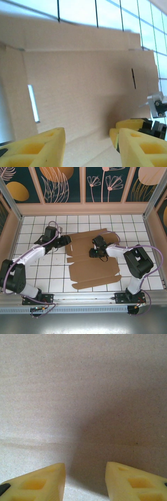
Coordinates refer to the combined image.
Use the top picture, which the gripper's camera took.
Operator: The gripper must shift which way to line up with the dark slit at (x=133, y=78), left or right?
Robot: Right
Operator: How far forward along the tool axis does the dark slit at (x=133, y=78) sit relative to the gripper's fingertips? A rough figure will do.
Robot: 288 mm
